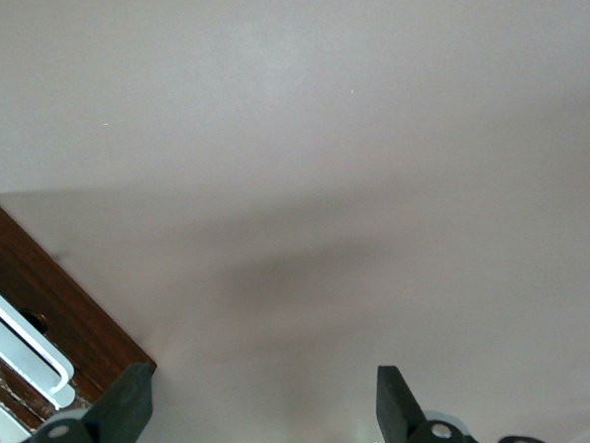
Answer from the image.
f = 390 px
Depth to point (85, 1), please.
478 mm
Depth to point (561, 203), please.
575 mm
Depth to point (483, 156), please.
550 mm
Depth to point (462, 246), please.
586 mm
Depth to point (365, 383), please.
645 mm
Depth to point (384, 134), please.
536 mm
